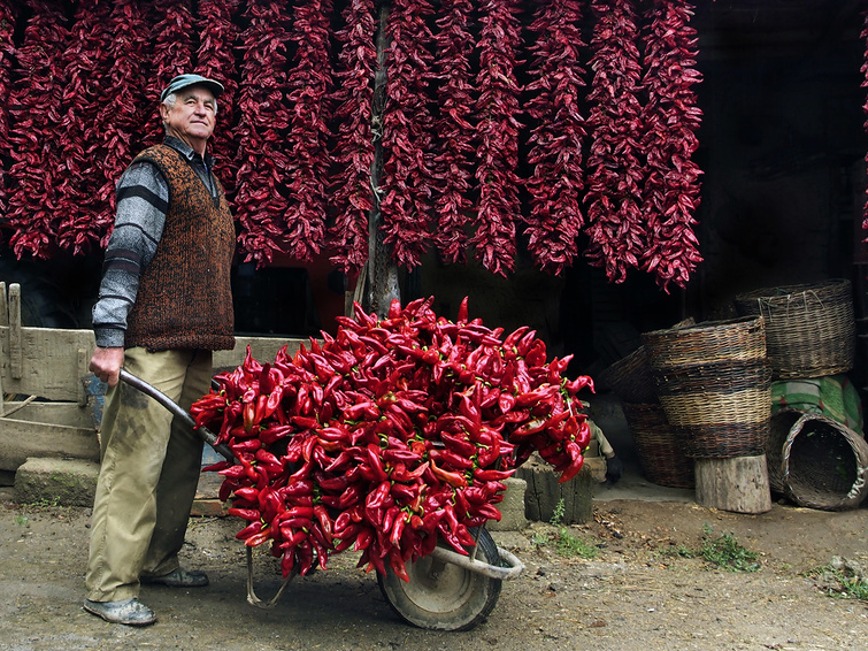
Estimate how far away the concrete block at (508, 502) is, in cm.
399.6
